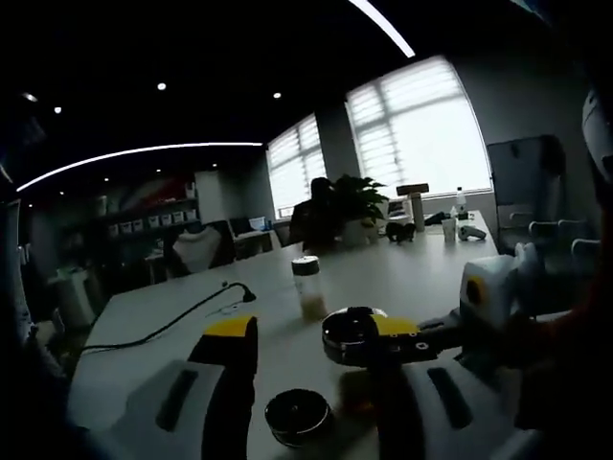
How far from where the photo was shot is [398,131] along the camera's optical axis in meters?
2.21

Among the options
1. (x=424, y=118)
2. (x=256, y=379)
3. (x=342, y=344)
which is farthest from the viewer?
(x=424, y=118)

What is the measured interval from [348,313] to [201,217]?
16.791 feet

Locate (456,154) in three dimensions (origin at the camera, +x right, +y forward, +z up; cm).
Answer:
(162.6, 176.5, 84.4)

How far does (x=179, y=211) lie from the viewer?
4086mm

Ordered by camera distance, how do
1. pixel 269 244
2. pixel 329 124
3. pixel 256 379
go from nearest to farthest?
pixel 256 379
pixel 329 124
pixel 269 244

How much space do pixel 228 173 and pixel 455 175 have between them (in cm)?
521.3

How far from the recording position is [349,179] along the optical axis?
3.288ft

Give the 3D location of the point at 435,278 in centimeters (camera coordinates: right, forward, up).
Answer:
(31.0, 43.7, -12.6)

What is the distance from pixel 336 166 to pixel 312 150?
2.190 ft

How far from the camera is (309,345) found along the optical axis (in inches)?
11.46

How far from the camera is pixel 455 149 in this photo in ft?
5.76

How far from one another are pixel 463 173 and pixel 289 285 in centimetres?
225.7

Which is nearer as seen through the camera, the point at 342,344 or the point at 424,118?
the point at 342,344

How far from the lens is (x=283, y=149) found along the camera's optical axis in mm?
3926

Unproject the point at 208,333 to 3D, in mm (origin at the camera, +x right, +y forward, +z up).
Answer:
(-54, 83, -54)

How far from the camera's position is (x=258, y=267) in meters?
0.89

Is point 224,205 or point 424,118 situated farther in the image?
point 224,205

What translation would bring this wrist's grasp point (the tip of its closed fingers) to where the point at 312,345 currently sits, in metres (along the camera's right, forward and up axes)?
(0.001, 0.166, -0.139)

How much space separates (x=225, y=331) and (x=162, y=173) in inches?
216.94

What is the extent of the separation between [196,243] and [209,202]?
412.1 centimetres

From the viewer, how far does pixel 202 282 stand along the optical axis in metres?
0.75

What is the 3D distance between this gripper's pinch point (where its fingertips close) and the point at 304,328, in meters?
0.26

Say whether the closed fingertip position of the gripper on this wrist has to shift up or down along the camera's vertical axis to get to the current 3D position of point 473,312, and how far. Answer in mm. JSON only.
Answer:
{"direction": "down", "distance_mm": 25}

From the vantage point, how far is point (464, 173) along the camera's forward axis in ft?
5.76

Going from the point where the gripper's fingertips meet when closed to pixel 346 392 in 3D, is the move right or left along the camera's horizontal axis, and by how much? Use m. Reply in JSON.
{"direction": "right", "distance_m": 0.041}
